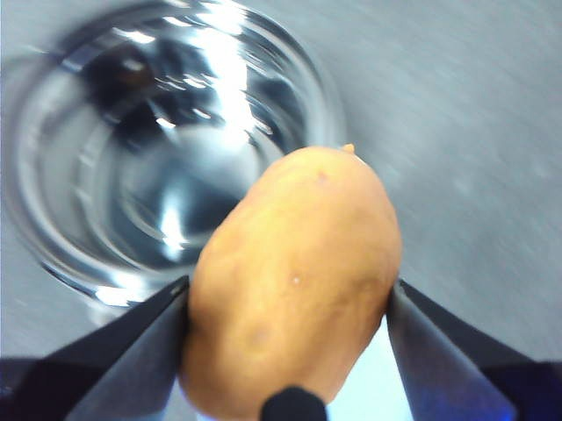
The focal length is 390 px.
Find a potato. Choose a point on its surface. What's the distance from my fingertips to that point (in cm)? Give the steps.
Where the fingertips would meet: at (287, 285), depth ≈ 13.4 cm
Potato: at (295, 274), depth ≈ 9.8 cm
Ahead = object depth − fingertip depth = 9.8 − 13.4 = -3.6 cm
Right of the fingertips ≈ 0.2 cm
Down from the fingertips ≈ -1.0 cm
Distance = √(ahead² + right² + down²) = √((-3.6)² + 0.2² + (-1.0)²) = 3.7 cm
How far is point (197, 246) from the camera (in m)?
0.35
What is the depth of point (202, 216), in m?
0.36
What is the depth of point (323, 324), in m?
0.10
